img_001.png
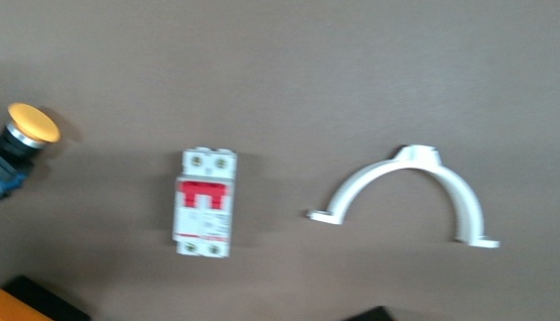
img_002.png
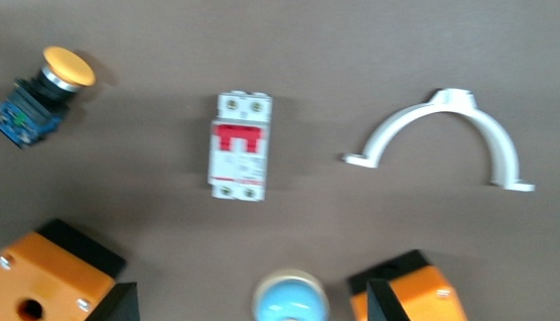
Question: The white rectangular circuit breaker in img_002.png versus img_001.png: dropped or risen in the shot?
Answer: risen

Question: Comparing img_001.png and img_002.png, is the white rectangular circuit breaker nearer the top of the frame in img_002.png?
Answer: yes

